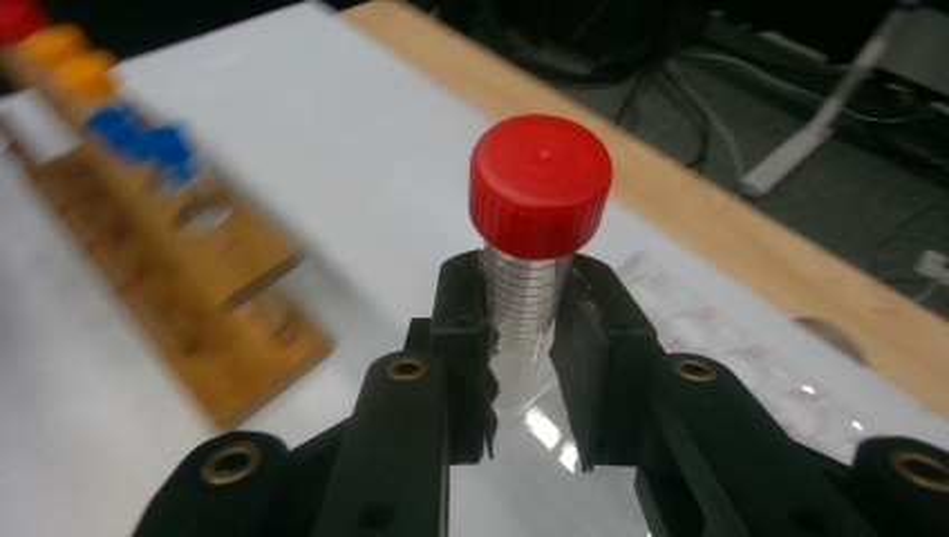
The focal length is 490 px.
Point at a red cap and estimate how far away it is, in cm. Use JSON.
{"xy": [542, 168], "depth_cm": 5.8}
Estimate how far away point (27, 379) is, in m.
0.25
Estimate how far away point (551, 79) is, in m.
1.52
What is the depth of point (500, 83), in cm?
46.9
